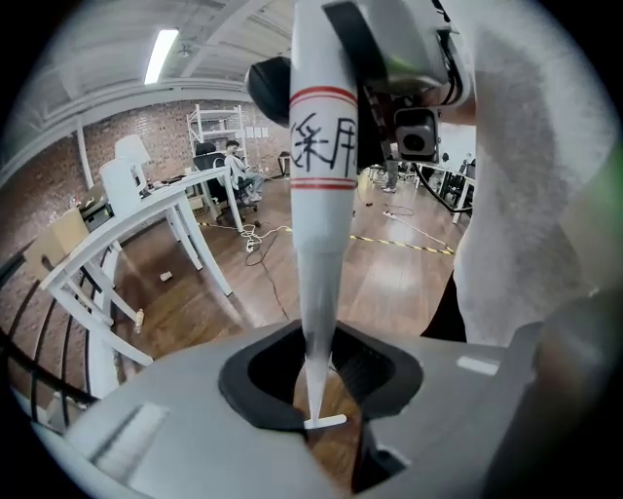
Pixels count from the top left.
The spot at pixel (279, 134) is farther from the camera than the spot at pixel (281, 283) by 2.982 meters.
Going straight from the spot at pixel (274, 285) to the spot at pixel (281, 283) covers 0.052 meters.
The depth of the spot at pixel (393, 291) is 0.943 meters.
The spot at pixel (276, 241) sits 1.490 meters from the camera.
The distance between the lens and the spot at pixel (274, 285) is 1.034 meters.
